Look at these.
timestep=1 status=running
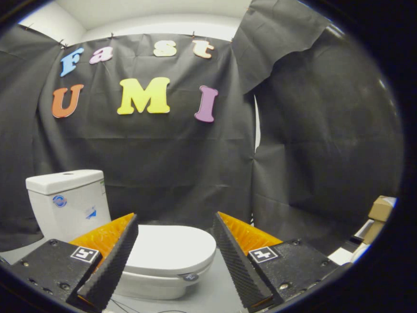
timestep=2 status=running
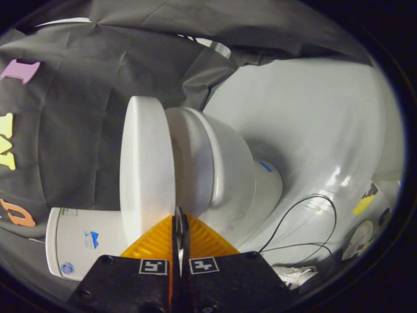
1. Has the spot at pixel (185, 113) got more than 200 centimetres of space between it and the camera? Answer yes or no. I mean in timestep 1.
No
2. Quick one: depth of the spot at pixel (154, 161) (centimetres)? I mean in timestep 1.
106.1 centimetres
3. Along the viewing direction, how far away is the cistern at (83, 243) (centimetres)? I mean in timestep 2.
27.3 centimetres
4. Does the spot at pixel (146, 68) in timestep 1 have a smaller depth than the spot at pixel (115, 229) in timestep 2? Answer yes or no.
No
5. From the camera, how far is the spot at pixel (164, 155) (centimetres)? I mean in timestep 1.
107.2 centimetres
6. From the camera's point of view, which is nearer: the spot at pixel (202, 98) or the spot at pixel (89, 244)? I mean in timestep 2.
The spot at pixel (89, 244)
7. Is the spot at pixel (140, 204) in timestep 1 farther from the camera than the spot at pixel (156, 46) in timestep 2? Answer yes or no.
Yes
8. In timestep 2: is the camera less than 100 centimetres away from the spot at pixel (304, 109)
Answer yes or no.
Yes
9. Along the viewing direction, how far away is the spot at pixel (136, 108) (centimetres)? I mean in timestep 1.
96.8 centimetres
